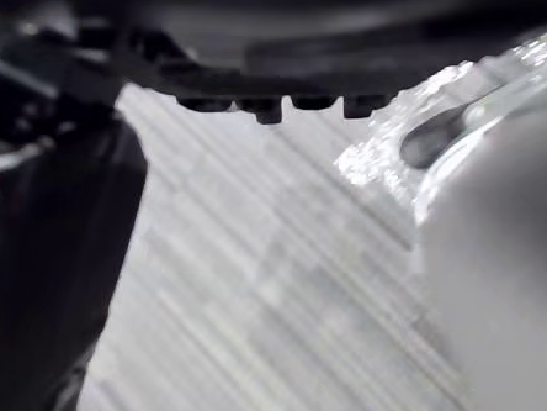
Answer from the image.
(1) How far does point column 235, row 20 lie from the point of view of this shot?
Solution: Point column 235, row 20 sits about 4.8cm away.
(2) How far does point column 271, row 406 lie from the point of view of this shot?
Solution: Point column 271, row 406 sits about 65.1cm away.
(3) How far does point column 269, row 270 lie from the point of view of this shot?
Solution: Point column 269, row 270 sits about 61.5cm away.
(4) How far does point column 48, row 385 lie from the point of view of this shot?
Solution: Point column 48, row 385 sits about 7.0cm away.
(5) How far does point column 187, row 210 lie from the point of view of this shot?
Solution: Point column 187, row 210 sits about 63.3cm away.
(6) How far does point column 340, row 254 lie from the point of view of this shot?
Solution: Point column 340, row 254 sits about 58.9cm away.
